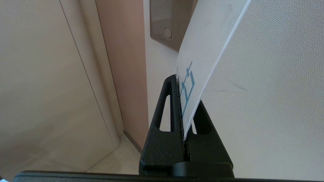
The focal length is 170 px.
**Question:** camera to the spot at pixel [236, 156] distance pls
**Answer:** 294 mm.

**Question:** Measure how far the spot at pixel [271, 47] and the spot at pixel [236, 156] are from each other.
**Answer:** 202 mm.

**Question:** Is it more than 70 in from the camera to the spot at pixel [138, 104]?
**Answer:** No.

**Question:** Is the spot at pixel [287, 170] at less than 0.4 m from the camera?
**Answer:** Yes.

